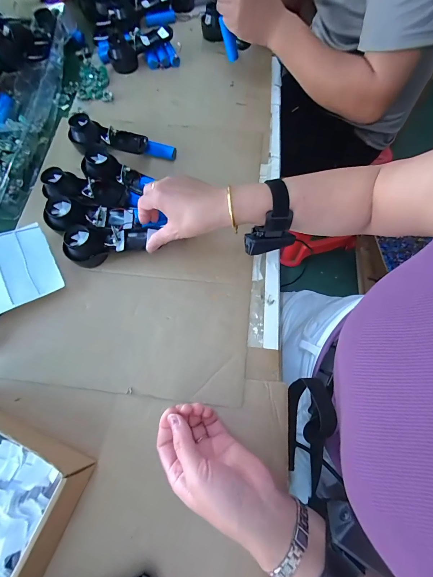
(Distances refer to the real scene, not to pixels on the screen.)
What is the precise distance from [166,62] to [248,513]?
817 mm

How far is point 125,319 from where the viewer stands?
41.8 cm

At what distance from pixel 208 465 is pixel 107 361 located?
8.15 inches

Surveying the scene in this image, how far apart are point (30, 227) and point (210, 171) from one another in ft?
1.074

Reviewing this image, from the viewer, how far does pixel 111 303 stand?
0.429 metres

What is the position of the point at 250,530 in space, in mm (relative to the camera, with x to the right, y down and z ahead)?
(29, 207, 236)

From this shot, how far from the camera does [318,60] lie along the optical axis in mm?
512

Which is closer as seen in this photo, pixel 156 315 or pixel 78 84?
pixel 156 315

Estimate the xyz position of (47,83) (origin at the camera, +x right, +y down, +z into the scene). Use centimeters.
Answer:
(-37.4, -45.3, 61.2)

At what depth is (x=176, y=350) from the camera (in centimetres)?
39.6

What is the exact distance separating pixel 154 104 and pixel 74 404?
589mm

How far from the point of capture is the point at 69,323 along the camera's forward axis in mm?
416

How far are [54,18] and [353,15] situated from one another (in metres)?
0.653

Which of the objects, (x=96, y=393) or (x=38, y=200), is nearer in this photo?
(x=96, y=393)

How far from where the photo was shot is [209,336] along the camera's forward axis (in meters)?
0.400

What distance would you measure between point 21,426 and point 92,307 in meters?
0.178

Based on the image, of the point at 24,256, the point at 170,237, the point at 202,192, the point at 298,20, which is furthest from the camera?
the point at 298,20

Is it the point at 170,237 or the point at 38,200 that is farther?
the point at 38,200

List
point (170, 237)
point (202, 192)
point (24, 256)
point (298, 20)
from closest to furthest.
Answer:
point (202, 192) < point (170, 237) < point (24, 256) < point (298, 20)

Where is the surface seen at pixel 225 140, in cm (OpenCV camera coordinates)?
(1.8, -29.5, 55.1)

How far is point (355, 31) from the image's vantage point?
0.521 meters

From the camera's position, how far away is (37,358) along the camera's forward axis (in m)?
0.395

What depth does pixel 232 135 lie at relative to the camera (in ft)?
1.801
